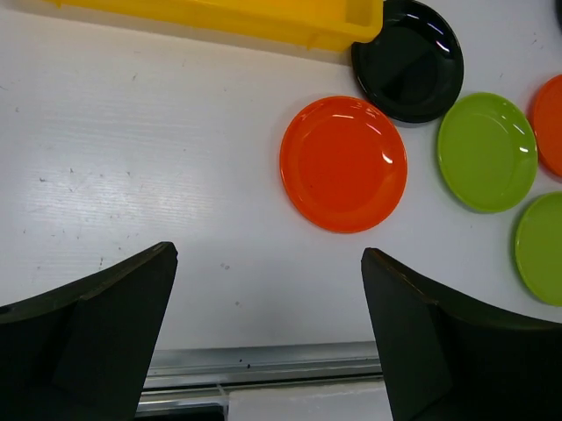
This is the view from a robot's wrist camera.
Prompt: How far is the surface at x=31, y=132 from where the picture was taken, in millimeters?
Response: 319

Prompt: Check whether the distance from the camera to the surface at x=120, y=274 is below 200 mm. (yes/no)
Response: yes

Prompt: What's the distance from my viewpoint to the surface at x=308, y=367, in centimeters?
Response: 37.4

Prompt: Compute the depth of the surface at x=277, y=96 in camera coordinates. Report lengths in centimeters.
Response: 37.8

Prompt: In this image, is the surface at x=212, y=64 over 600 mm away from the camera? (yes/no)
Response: no

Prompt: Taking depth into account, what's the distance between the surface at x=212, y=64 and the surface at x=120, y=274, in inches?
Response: 12.3

